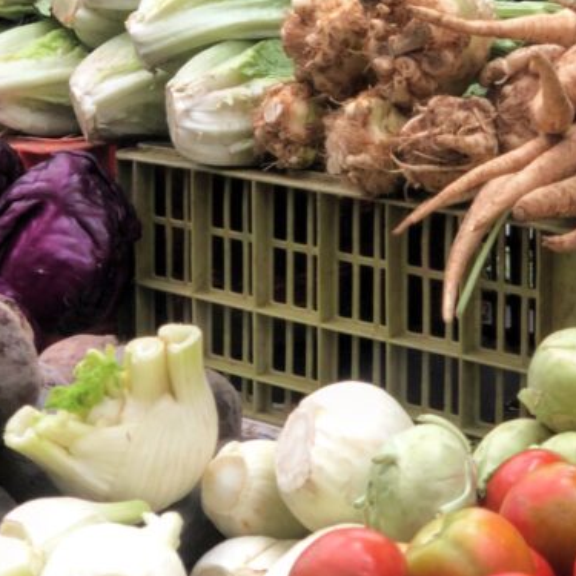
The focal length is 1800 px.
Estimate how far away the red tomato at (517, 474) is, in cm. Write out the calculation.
Edges: (484, 506), (555, 452)
True size: about 10.8 cm
Apparent size = sqrt((555 - 484)^2 + (506 - 452)^2) = 89 px
Distance = focal length * true size / apparent size = 1800 * 10.8 / 89 = 218.4 cm
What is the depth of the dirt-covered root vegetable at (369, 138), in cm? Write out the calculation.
Edges: (367, 92), (366, 197)
True size: about 19.1 cm
Apparent size = sqrt((367 - 366)^2 + (197 - 92)^2) = 105 px
Distance = focal length * true size / apparent size = 1800 * 19.1 / 105 = 327.4 cm
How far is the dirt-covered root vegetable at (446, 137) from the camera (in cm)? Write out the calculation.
Edges: (398, 168), (495, 109)
True size: about 20.2 cm
Apparent size = sqrt((495 - 398)^2 + (168 - 109)^2) = 114 px
Distance = focal length * true size / apparent size = 1800 * 20.2 / 114 = 318.9 cm
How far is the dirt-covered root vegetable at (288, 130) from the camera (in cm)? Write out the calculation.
Edges: (292, 79), (292, 171)
True size: about 17.6 cm
Apparent size = 171 - 79 = 92 px
Distance = focal length * true size / apparent size = 1800 * 17.6 / 92 = 344.3 cm
